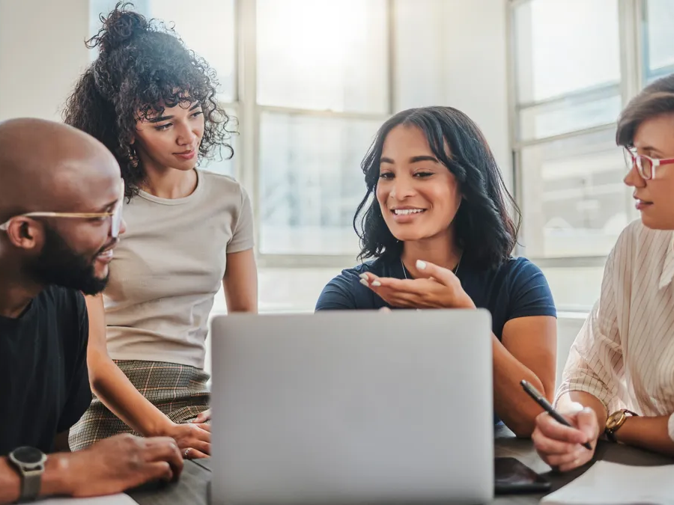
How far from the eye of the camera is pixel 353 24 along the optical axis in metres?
5.10

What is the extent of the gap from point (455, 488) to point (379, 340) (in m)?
0.18

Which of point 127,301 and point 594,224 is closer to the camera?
point 127,301

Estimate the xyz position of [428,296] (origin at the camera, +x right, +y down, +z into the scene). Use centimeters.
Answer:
(16, 8, 133)

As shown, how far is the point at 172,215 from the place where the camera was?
1.79 meters

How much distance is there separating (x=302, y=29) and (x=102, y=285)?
4.09 m

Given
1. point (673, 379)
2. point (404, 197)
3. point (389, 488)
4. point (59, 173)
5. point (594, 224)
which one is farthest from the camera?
point (594, 224)

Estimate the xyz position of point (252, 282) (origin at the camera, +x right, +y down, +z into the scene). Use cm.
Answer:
(-22, 8, 198)

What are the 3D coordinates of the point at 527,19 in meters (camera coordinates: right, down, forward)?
(1.27, -1.56, 5.00)

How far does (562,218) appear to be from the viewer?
4652mm

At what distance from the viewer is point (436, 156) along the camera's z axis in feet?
5.44

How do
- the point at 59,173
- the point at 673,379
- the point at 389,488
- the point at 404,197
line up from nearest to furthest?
the point at 389,488 → the point at 59,173 → the point at 673,379 → the point at 404,197

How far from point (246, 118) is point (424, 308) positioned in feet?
11.6

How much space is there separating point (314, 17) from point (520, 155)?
5.44ft

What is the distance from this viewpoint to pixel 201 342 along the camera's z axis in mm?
1849

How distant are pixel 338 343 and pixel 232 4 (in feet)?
14.0

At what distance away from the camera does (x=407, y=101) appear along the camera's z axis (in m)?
5.16

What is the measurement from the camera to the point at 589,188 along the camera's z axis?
4437 mm

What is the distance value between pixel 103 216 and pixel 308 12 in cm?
418

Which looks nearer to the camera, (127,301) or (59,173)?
(59,173)

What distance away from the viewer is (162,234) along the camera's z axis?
177 centimetres

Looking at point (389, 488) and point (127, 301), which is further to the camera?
point (127, 301)

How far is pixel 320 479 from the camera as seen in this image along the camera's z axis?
812 mm
